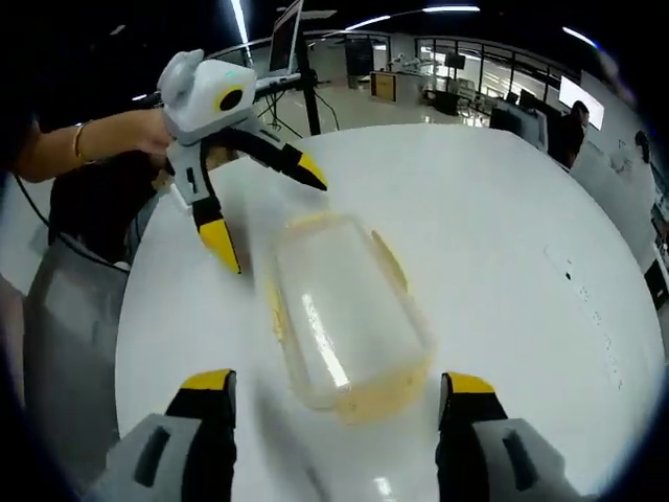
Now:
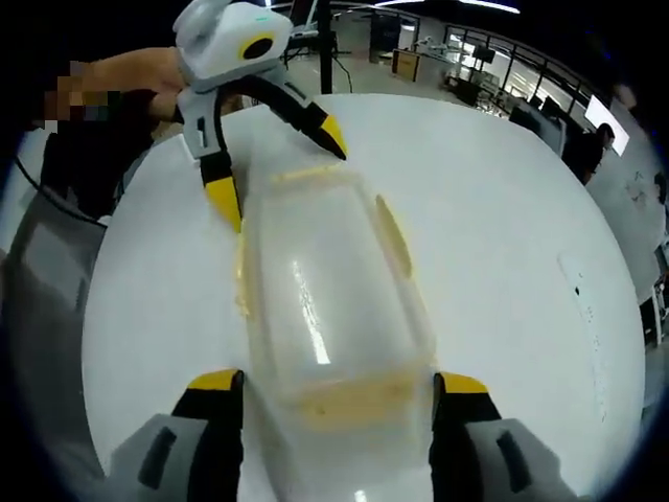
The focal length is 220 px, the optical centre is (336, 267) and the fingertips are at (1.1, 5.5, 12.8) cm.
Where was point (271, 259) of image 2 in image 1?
[292, 297]
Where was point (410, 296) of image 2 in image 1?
[409, 306]
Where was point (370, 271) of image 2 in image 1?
[373, 292]
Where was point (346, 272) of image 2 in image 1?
[353, 297]
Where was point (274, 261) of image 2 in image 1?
[294, 298]
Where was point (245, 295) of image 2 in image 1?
[279, 326]
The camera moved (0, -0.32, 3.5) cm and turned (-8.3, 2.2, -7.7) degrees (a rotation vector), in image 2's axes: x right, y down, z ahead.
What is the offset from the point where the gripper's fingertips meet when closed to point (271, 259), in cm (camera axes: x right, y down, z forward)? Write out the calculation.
In image 1: (292, 297)
Lens distortion: too large to triangulate
Estimated depth ≈ 15.4 cm
Right of the camera ≈ -4.7 cm
Down from the camera ≈ -0.6 cm
From the fingertips = (right, down, depth) − fingertips = (-4.7, -0.6, 15.4) − (1.1, 5.5, 12.8) = (-5.8, -6.1, 2.6) cm
Between the fingers? no
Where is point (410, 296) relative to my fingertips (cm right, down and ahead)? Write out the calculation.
In image 1: (409, 306)
Lens distortion: too large to triangulate
Estimated depth ≈ 14.1 cm
Right of the camera ≈ 5.0 cm
Down from the camera ≈ 1.9 cm
From the fingertips = (right, down, depth) − fingertips = (5.0, 1.9, 14.1) − (1.1, 5.5, 12.8) = (3.9, -3.6, 1.3) cm
Between the fingers? no
